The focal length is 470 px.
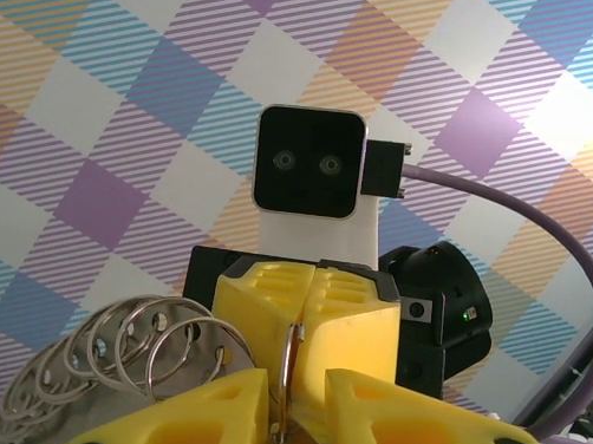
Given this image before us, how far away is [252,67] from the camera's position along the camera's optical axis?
22.30 inches

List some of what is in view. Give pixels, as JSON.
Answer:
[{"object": "ring wire", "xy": [285, 372]}]

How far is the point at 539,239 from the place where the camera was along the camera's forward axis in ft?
2.133

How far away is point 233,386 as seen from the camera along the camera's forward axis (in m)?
0.082

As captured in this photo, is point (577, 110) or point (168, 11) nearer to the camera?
point (168, 11)

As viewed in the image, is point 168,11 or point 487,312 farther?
point 168,11

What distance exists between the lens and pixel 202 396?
7.7 cm

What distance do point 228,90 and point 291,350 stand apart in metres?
0.519

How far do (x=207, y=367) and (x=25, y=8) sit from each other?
1.931 ft

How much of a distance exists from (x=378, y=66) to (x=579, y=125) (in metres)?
0.287

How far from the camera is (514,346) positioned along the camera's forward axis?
0.681 m

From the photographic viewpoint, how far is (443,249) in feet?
0.846

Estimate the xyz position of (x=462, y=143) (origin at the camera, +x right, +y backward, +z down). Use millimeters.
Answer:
(218, -608, -103)

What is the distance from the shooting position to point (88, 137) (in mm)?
569

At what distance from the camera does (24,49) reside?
1.779ft

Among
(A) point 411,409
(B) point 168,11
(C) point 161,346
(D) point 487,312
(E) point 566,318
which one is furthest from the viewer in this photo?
(E) point 566,318

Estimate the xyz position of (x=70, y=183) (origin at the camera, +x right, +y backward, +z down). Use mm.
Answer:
(-285, -578, -48)

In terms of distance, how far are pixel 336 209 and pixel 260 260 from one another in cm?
4.4
